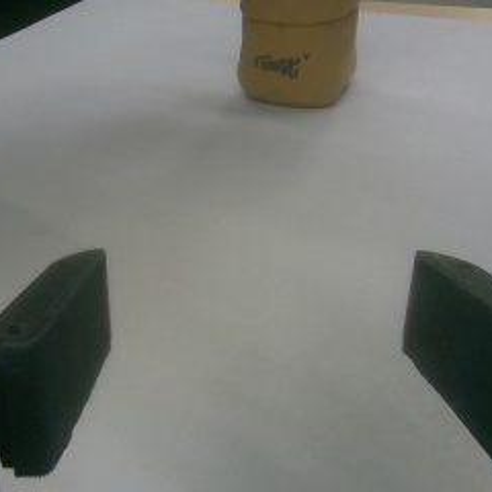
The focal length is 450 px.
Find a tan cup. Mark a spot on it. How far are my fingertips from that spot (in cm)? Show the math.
Where the fingertips would meet: at (251, 272), depth ≈ 11.2 cm
Tan cup: at (298, 60), depth ≈ 28.8 cm
Forward = object depth - fingertip depth = 28.8 - 11.2 = 17.6 cm
Right of the fingertips ≈ 4.4 cm
Down from the fingertips ≈ -12.7 cm
Total distance = √(forward² + right² + down²) = √(17.6² + 4.4² + (-12.7)²) = 22.1 cm
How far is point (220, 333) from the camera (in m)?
0.190
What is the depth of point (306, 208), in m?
0.240
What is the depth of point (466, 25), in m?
0.382
